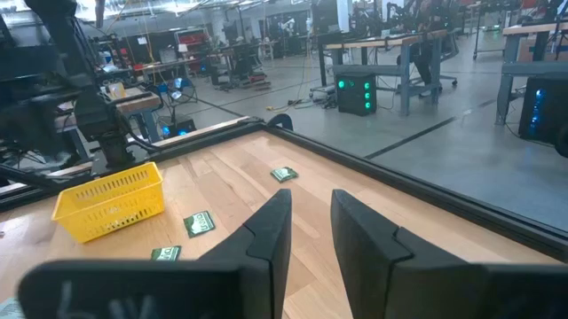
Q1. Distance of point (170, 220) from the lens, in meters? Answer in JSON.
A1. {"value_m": 0.455}

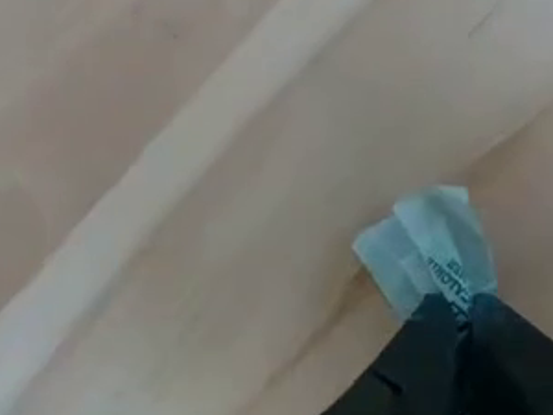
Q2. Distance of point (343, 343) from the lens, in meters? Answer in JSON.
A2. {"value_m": 0.107}

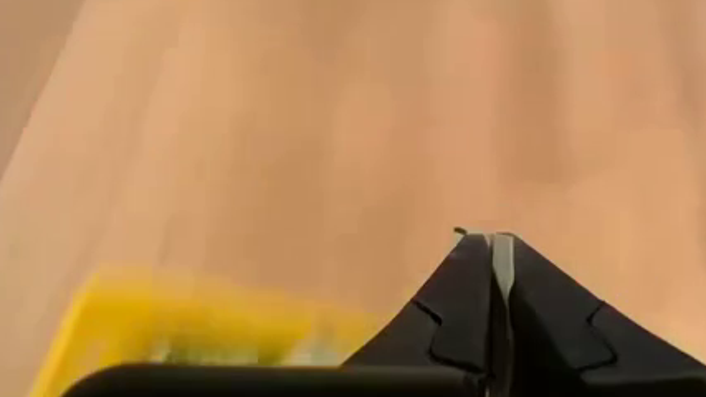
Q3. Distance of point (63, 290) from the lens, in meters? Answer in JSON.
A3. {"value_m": 0.245}

